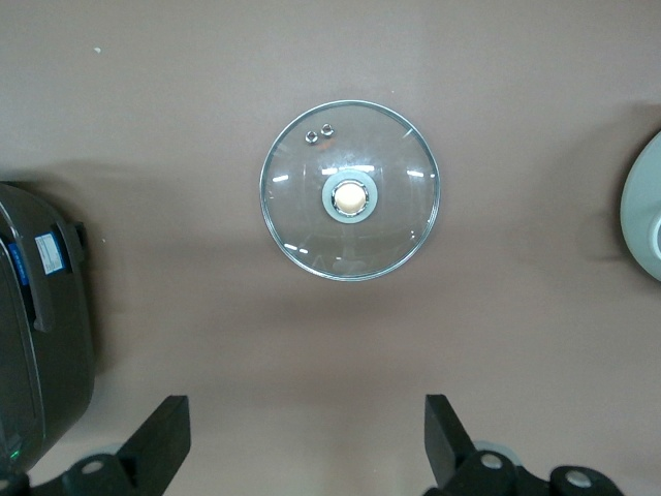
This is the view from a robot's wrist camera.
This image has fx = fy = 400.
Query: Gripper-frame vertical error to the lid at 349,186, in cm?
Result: 11.6 centimetres up
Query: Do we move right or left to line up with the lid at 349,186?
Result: right
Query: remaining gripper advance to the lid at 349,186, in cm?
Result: approximately 36.6 centimetres
